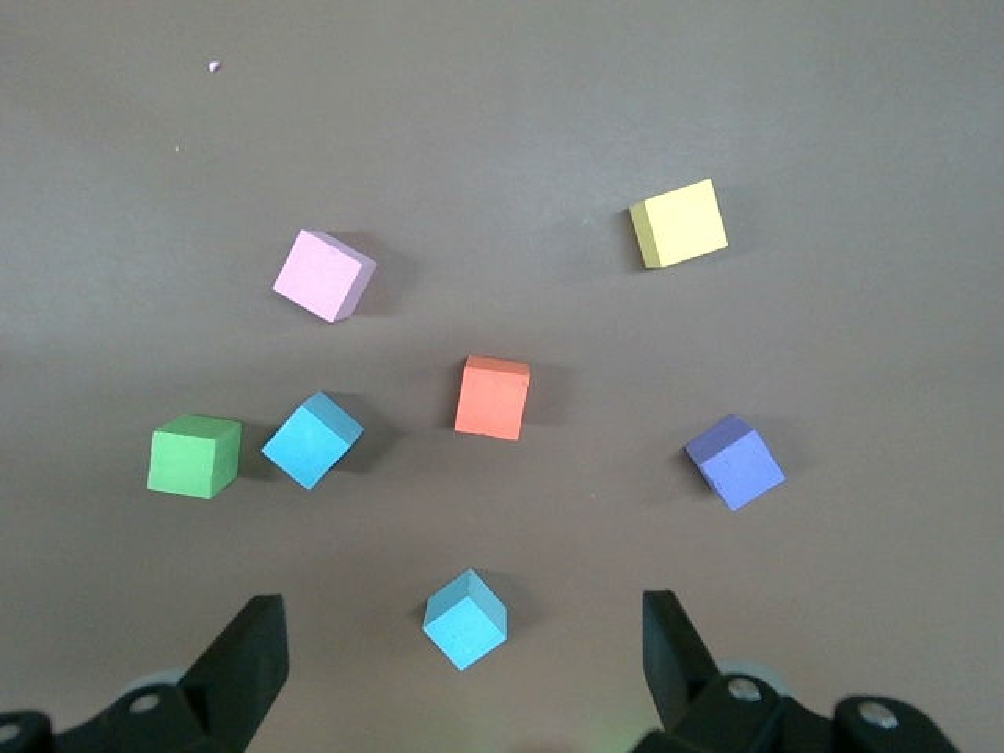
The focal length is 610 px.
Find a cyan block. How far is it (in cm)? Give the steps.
Position in the image: (465, 623)
Edges: (439, 589), (492, 650)
Size in pixels = sqrt((492 - 439)**2 + (650 - 589)**2) = 81 px
Actual size ~ 8.1 cm
Distance from the camera = focal length * actual size / size in pixels = 610 * 8.1 / 81 = 61.0 cm
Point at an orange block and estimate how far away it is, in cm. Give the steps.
Position in the image: (493, 391)
Edges: (486, 436), (499, 360)
Size in pixels = sqrt((499 - 486)**2 + (436 - 360)**2) = 77 px
Actual size ~ 7.1 cm
Distance from the camera = focal length * actual size / size in pixels = 610 * 7.1 / 77 = 56.2 cm
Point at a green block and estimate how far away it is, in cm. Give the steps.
Position in the image: (196, 447)
Edges: (190, 495), (198, 415)
Size in pixels = sqrt((198 - 190)**2 + (495 - 415)**2) = 80 px
Actual size ~ 8.0 cm
Distance from the camera = focal length * actual size / size in pixels = 610 * 8.0 / 80 = 61.0 cm
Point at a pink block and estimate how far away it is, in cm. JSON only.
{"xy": [325, 275], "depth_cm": 52.5}
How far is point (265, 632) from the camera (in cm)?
13.6
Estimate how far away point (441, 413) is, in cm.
61.4
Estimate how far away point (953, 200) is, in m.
0.571
